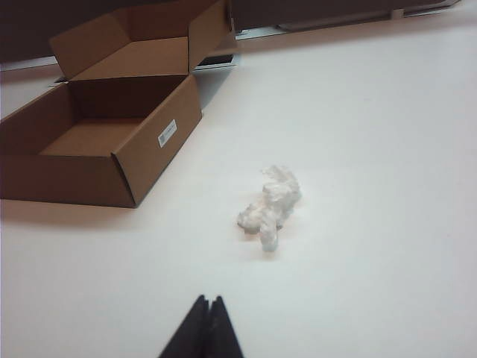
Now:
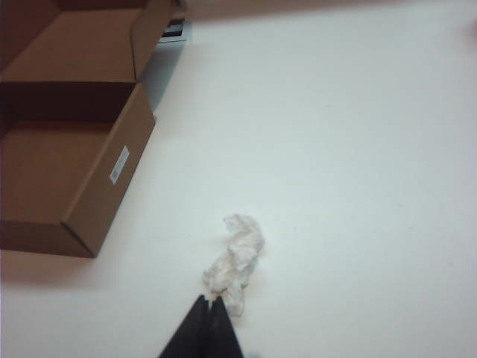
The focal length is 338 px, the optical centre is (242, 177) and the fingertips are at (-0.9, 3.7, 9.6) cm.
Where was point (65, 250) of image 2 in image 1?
[110, 195]
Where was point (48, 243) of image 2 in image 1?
[96, 187]
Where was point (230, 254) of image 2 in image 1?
[265, 192]
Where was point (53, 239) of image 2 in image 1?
[101, 180]
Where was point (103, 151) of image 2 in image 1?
[155, 113]
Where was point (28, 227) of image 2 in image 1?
[81, 162]
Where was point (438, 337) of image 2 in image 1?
out of view
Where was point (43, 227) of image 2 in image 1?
[94, 162]
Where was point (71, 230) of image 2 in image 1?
[119, 163]
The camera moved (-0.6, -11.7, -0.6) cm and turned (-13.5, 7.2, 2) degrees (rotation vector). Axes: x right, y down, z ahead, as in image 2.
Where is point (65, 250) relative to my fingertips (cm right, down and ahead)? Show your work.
In image 1: (110, 195)
Lens distortion: small
Corrected for the turn = (110, 195) rotated by (13.5, -7.2, -2) degrees = (55, 119)
Parallax in y = 119 - 250 = -131 px
Pixels from centre = 119 - 177 = -58 px
Depth = (focal length × move down - pixels from centre × move ahead) / parallax = (338 × (-11.7) - (-58) × (-0.6)) / (-131) = (-3954.6 - 34.8) / (-131) = -3989.4 / (-131) = 30.5 cm
Right of the camera ≈ -15.9 cm
Down from the camera ≈ 6.4 cm
Offset = (right, down, depth) - fingertips = (-15.9, 6.4, 30.5) - (-0.9, 3.7, 9.6) = (-15.0, 2.7, 20.9) cm
Is that point where the fingertips would close? no
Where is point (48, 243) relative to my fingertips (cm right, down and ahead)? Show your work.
In image 1: (96, 187)
Lens distortion: small
Corrected for the turn = (96, 187) rotated by (13.5, -7.2, -2) degrees = (38, 111)
Parallax in y = 111 - 243 = -132 px
Pixels from centre = 111 - 177 = -66 px
Depth = (focal length × move down - pixels from centre × move ahead) / parallax = (338 × (-11.7) - (-66) × (-0.6)) / (-132) = (-3954.6 - 39.6) / (-132) = -3994.2 / (-132) = 30.3 cm
Right of the camera ≈ -17.3 cm
Down from the camera ≈ 5.8 cm
Offset = (right, down, depth) - fingertips = (-17.3, 5.8, 30.3) - (-0.9, 3.7, 9.6) = (-16.4, 2.1, 20.7) cm
Is that point where the fingertips would close? no
